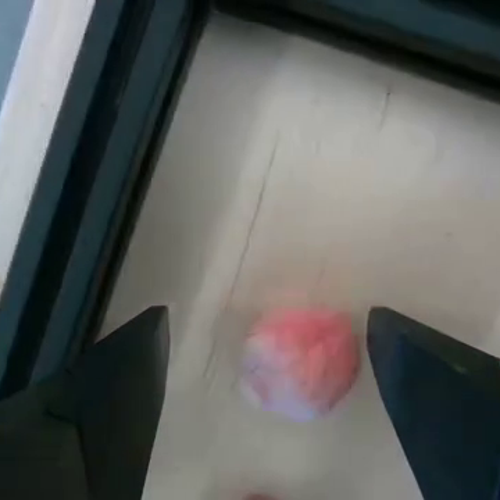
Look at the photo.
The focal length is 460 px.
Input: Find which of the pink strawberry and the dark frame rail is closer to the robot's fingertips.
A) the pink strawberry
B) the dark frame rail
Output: A
